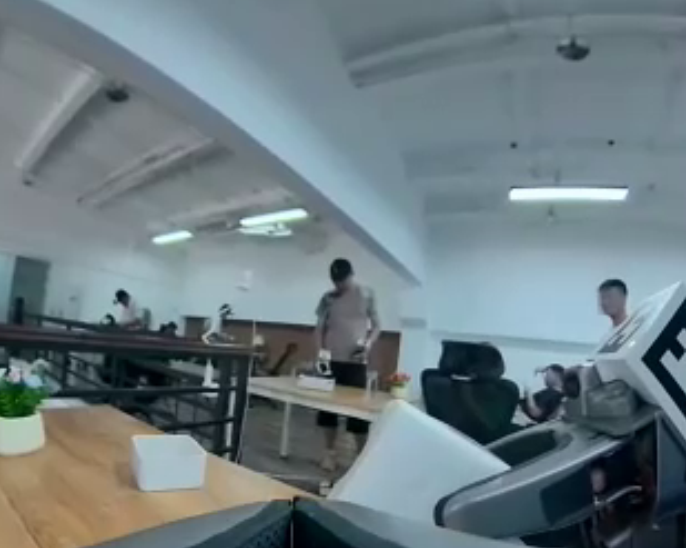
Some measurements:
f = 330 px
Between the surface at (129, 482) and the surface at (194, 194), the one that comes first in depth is the surface at (129, 482).
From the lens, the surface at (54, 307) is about 4.7 m away.
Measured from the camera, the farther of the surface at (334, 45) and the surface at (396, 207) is the surface at (396, 207).
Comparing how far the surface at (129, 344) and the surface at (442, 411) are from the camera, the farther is the surface at (442, 411).
